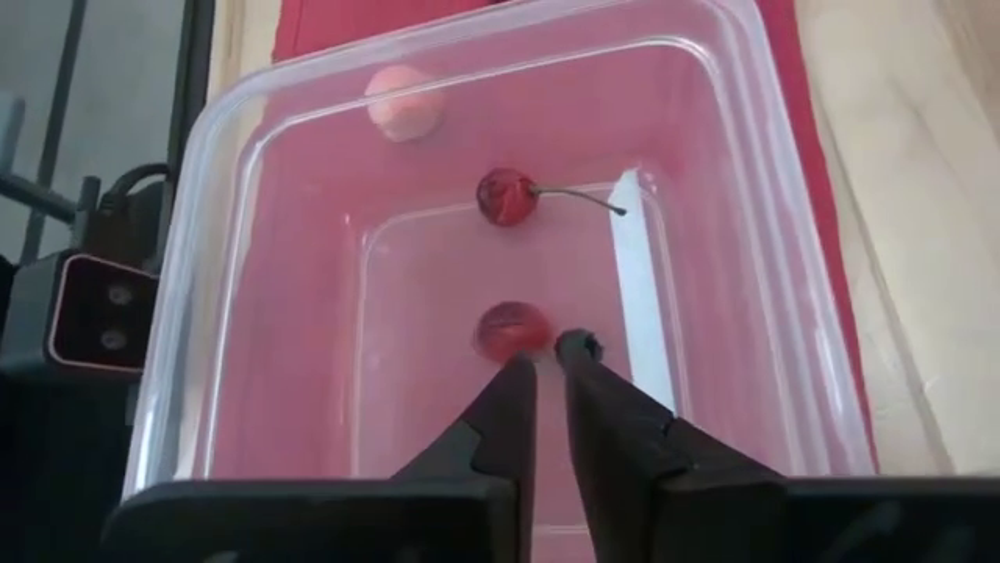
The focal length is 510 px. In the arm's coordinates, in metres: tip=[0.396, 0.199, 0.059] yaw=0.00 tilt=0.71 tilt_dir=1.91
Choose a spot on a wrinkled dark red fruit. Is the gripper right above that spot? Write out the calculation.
Wrinkled dark red fruit: at (511, 327)
Where the gripper would land: (587, 395)
Error right in the image: about -0.023 m
Error up in the image: about 0.022 m
Image right, in the arm's axes = (cos(yaw), sin(yaw)) = (cos(0.00), sin(0.00)) = (1.000, 0.000)
Image up, in the arm's axes = (-sin(yaw), cos(yaw)) = (0.000, 1.000)
Move = error right * image right + error up * image up = -0.023 * (1.000, 0.000) + 0.022 * (0.000, 1.000) = (-0.023, 0.022) m
Goal = tip + move = (0.396, 0.199) + (-0.023, 0.022) = (0.373, 0.221) m
Length of the move = sqrt((-0.023)^2 + 0.022^2) = 0.032 m
Lined up (within 0.02 m)? 0.032 >= 0.02, so no
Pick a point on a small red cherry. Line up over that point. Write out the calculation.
Small red cherry: at (508, 193)
Where the gripper would land: (587, 395)
Error right in the image: about -0.023 m
Error up in the image: about 0.071 m
Image right, in the arm's axes = (cos(yaw), sin(yaw)) = (cos(0.00), sin(0.00)) = (1.000, 0.000)
Image up, in the arm's axes = (-sin(yaw), cos(yaw)) = (0.000, 1.000)
Move = error right * image right + error up * image up = -0.023 * (1.000, 0.000) + 0.071 * (0.000, 1.000) = (-0.023, 0.071) m
Goal = tip + move = (0.396, 0.199) + (-0.023, 0.071) = (0.373, 0.270) m
Length of the move = sqrt((-0.023)^2 + 0.071^2) = 0.075 m
Lined up before moving (within 0.02 m)? 0.075 >= 0.02, so no
